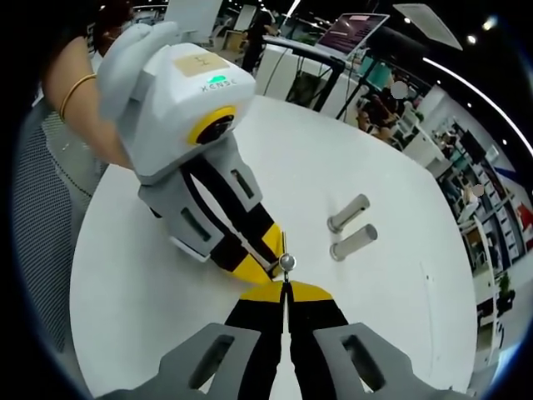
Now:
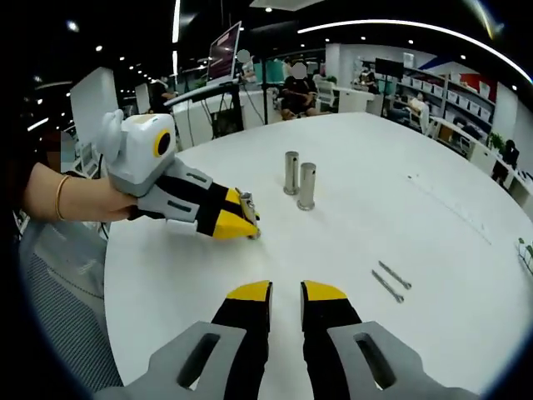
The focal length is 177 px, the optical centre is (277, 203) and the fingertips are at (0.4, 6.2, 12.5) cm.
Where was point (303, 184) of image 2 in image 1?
[351, 238]
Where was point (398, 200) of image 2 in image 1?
[405, 296]
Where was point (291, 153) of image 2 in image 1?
[363, 199]
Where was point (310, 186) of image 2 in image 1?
[356, 244]
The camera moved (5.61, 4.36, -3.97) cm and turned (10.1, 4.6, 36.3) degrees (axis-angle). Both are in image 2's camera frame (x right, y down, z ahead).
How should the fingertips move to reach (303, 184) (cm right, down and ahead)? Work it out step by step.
Match in image 1: (351, 238)
Lens distortion: too large to triangulate
Estimated depth ≈ 22.4 cm
Right of the camera = (x - centre x) × depth / focal length = (303 - 277) × 22.4 / 177 = 3.3 cm
Down from the camera = (y - centre y) × depth / focal length = (184 - 203) × 22.4 / 177 = -2.4 cm
From the fingertips = (right, down, depth) - fingertips = (3.3, -2.4, 22.4) - (0.4, 6.2, 12.5) = (2.9, -8.6, 9.9) cm
Would closing now pinch that exact spot? no
